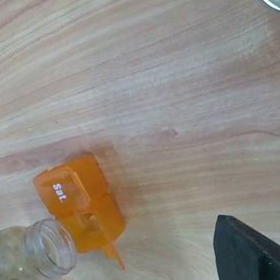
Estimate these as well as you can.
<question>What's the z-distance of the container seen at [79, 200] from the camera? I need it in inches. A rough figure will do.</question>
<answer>~10 inches.</answer>
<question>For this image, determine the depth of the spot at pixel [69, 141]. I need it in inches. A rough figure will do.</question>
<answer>~11 inches.</answer>
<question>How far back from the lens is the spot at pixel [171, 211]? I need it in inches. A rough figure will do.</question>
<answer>~10 inches.</answer>
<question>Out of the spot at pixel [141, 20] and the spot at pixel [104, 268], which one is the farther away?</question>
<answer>The spot at pixel [104, 268].</answer>
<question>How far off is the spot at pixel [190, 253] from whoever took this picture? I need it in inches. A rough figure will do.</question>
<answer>~10 inches.</answer>
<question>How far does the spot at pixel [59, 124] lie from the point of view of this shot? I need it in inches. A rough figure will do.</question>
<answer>~11 inches.</answer>
